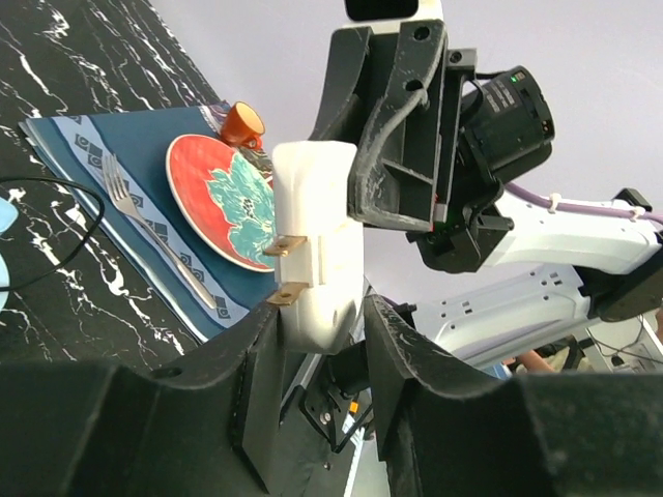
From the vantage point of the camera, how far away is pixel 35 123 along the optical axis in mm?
381

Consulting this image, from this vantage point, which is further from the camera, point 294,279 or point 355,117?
point 355,117

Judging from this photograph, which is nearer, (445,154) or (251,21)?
(445,154)

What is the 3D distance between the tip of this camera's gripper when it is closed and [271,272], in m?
0.43

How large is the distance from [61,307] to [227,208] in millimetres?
269

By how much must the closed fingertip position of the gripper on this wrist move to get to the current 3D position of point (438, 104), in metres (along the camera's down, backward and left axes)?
(-0.089, -0.039, -0.051)

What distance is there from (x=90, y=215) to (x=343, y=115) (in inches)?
12.61

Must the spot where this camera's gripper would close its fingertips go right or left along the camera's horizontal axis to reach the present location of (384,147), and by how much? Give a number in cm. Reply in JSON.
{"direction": "right", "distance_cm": 2.3}

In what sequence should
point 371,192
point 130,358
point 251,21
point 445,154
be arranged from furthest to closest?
point 251,21, point 130,358, point 445,154, point 371,192

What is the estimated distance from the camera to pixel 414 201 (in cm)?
19.1

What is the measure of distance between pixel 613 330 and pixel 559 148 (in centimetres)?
30.9

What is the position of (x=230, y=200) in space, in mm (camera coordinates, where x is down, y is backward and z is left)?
(-74, -574, 146)

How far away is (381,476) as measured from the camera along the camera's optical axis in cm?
54.9

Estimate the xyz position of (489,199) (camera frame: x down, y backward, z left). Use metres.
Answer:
(-0.039, -0.297, -0.115)

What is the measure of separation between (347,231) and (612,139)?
0.73m

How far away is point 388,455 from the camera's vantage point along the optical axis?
4.01 inches

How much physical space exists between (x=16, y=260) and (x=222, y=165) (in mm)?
324

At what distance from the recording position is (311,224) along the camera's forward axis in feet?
0.38

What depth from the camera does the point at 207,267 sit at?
0.48m

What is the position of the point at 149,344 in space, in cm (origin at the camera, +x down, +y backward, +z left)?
(8.5, -36.9, 16.8)

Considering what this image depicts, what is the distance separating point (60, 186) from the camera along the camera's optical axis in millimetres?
377

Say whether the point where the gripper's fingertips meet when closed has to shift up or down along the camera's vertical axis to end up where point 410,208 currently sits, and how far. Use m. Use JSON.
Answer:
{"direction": "up", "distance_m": 0.040}

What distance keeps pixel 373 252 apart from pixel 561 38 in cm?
48.3

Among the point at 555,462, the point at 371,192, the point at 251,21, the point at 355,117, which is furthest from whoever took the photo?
the point at 251,21

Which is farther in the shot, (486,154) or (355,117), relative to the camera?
(486,154)

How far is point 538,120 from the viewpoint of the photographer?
10.02 inches

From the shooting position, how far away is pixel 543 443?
0.128ft
